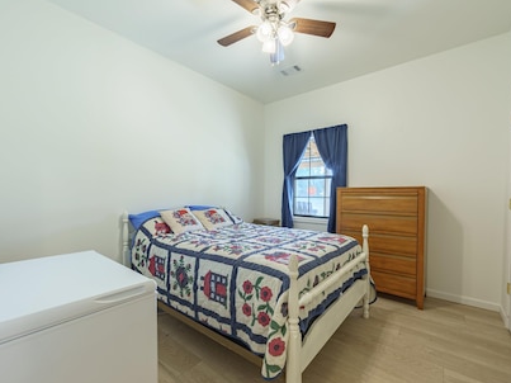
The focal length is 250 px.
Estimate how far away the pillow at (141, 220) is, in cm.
258.4
